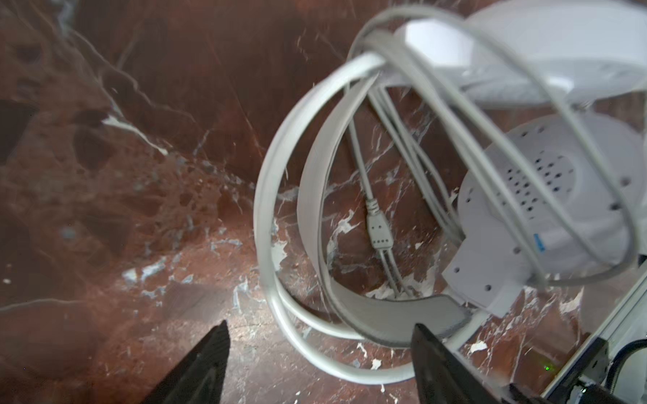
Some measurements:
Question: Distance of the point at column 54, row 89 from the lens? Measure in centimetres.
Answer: About 9.7 centimetres

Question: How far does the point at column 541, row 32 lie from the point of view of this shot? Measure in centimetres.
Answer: About 10.3 centimetres

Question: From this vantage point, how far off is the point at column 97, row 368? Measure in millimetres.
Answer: About 116 millimetres

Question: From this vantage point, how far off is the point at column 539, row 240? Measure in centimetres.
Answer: About 13.2 centimetres

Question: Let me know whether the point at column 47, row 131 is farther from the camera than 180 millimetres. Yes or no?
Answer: No

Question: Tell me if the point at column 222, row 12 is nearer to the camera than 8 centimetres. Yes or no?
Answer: No

